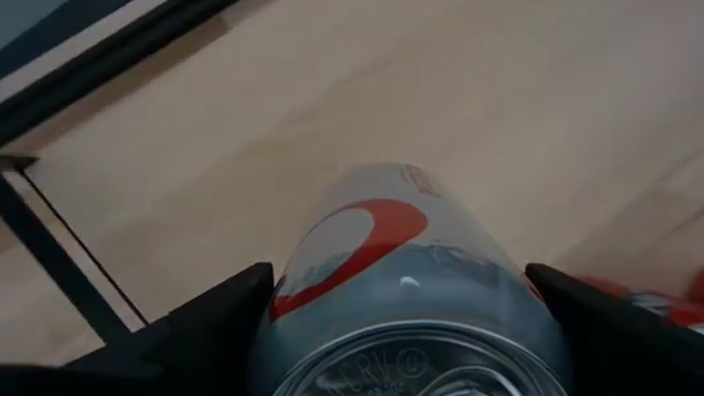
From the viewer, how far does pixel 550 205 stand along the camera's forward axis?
22.8 cm

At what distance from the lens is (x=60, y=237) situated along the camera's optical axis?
0.598 ft

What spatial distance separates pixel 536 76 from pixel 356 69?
9.6 cm

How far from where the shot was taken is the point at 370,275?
74mm

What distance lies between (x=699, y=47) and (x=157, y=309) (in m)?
0.324

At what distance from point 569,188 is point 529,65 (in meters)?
0.070

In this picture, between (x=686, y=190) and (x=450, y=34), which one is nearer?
(x=450, y=34)

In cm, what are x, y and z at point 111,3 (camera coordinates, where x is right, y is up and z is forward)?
(-19.1, 15.4, 34.1)

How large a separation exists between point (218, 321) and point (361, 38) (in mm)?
173

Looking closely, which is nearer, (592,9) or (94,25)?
(592,9)

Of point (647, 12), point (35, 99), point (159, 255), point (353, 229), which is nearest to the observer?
point (353, 229)

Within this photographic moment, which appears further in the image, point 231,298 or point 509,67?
point 509,67

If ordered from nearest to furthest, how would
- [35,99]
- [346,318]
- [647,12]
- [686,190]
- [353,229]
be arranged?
[346,318] < [353,229] < [647,12] < [35,99] < [686,190]

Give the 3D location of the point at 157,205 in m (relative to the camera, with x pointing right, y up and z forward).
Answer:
(-0.094, -0.004, 0.204)

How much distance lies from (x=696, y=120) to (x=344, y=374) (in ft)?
0.886

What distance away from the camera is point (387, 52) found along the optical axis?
213 mm

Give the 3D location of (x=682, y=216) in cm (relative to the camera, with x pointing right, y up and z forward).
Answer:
(32.2, -1.8, 40.0)

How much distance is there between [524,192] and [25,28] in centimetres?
39.1

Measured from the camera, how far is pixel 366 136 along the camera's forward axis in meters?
0.214

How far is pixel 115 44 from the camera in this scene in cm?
32.3

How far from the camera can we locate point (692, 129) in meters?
0.236

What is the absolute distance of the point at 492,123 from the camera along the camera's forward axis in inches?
8.73

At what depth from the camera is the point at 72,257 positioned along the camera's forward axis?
0.179 metres
